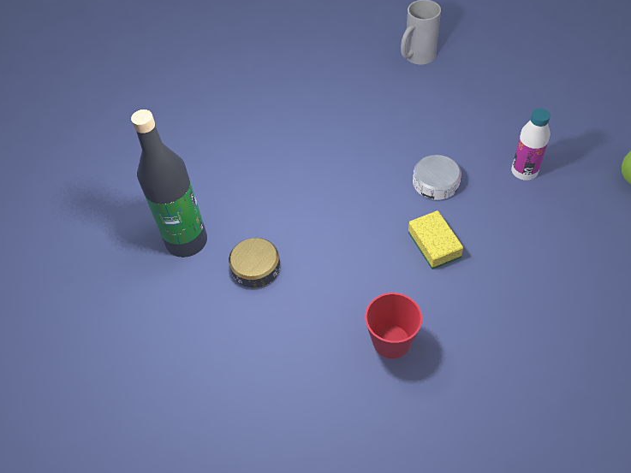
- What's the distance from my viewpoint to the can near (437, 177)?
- about 121.4 centimetres
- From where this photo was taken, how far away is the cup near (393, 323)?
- about 107.7 centimetres
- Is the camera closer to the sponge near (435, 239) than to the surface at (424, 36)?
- yes
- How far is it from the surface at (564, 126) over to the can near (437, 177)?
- about 30.4 centimetres
